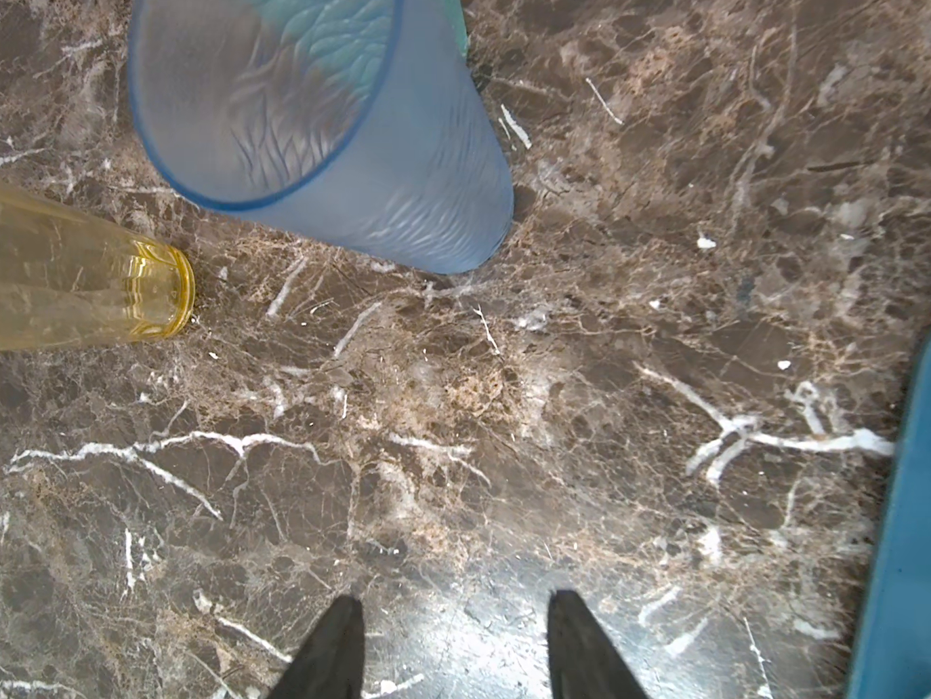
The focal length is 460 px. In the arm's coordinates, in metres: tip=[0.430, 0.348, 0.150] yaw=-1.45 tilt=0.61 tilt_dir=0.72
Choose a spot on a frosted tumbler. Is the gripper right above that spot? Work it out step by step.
Frosted tumbler: pixel (383, 139)
Going straight down, the gripper lands at: (559, 481)
Gap right in the image ≈ -0.018 m
Gap up in the image ≈ 0.098 m
Image right, in the arm's axes = (cos(yaw), sin(yaw)) = (cos(-1.45), sin(-1.45)) = (0.121, -0.993)
Image up, in the arm's axes = (-sin(yaw), cos(yaw)) = (0.993, 0.121)
Move = gap right · image right + gap up · image up = -0.018 · (0.121, -0.993) + 0.098 · (0.993, 0.121) = (0.095, 0.030) m
Goal = tip + move = (0.430, 0.348) + (0.095, 0.030) = (0.525, 0.378) m
Length of the move = √(0.095² + 0.030²) = 0.100 m
Lined up (within 0.02 m)? 0.100 ≥ 0.02, so no
